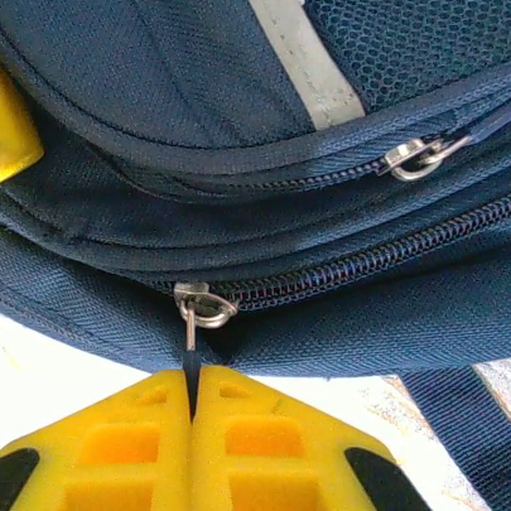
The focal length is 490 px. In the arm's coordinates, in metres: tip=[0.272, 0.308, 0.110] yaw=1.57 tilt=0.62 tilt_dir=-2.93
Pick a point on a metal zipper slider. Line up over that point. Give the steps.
Metal zipper slider: at (202, 307)
Going straight down, the gripper lands at: (211, 367)
Gap right in the image ≈ -0.001 m
Gap up in the image ≈ 0.016 m
Image right, in the arm's axes = (cos(yaw), sin(yaw)) = (cos(1.57), sin(1.57)) = (0.001, 1.000)
Image up, in the arm's axes = (-sin(yaw), cos(yaw)) = (-1.000, 0.001)
Move = gap right * image right + gap up * image up = -0.001 * (0.001, 1.000) + 0.016 * (-1.000, 0.001) = (-0.016, -0.001) m
Target = tip + move = (0.272, 0.308) + (-0.016, -0.001) = (0.256, 0.307) m
Length of the move = sqrt((-0.016)^2 + (-0.001)^2) = 0.016 m
Lined up before moving (within 0.02 m)? 0.016 < 0.02, so yes
